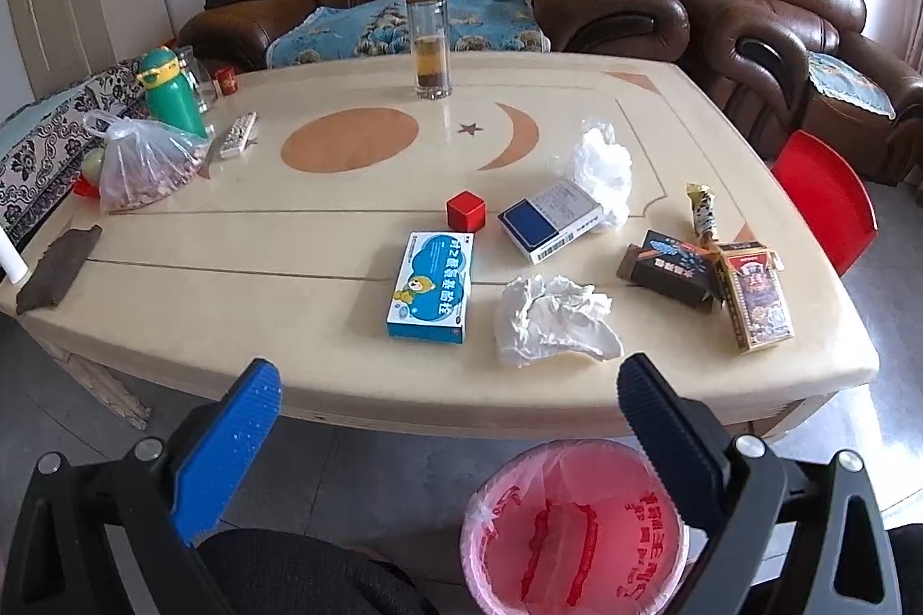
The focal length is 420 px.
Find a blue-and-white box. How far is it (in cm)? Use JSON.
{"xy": [551, 220], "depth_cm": 38.1}
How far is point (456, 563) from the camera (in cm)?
54.2
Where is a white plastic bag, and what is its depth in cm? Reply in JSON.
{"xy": [602, 166], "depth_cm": 41.0}
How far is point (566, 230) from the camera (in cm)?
37.1
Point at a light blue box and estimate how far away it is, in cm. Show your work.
Position in the image: (433, 286)
Opposite edges: (396, 280), (468, 289)
Apparent size = √((468 − 396)² + (289 − 280)²) = 73 px
Physical size ≈ 6.2 cm
Distance = focal length × physical size / apparent size = 420 × 6.2 / 73 = 35.7 cm
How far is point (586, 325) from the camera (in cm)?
29.3
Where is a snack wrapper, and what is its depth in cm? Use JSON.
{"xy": [702, 210], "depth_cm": 38.8}
